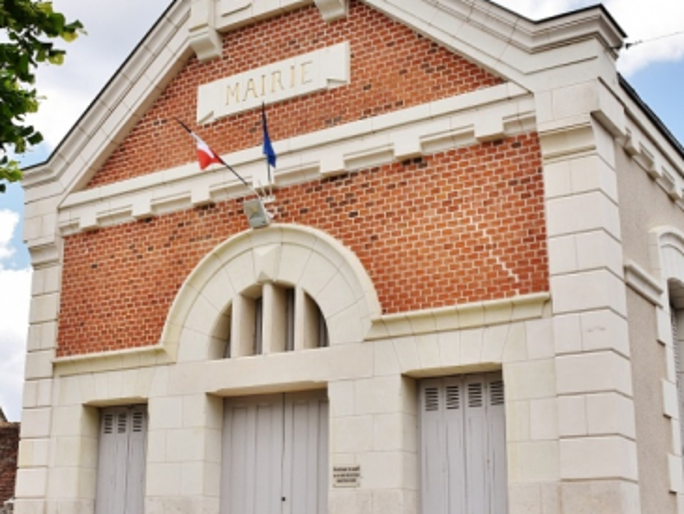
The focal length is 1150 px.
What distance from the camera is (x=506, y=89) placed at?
10.7 metres

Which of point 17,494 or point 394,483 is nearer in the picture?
point 394,483

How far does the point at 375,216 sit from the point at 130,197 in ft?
10.7

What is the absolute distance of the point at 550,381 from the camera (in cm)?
987

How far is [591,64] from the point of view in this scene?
33.9 ft

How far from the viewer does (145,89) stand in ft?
43.2

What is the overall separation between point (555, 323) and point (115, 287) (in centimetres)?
519

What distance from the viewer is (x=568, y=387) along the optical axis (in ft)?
31.9

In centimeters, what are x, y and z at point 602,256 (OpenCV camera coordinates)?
(216, -1, 985)

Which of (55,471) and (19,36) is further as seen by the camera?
(55,471)

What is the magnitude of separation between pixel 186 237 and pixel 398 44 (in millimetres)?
3051

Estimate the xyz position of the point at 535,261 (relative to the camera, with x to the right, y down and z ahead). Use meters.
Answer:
(1.67, 0.04, 10.25)

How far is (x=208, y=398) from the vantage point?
11.7 meters

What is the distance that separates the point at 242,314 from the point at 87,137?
3.29 m

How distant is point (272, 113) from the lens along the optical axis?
12142 millimetres

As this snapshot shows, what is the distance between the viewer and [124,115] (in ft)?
43.4

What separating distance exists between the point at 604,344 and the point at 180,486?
4.48 meters

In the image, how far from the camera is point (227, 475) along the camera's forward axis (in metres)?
11.7

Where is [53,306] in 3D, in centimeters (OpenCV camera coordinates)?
(-334, 58, 1315)

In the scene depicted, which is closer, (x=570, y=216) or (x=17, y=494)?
(x=570, y=216)

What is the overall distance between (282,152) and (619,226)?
136 inches
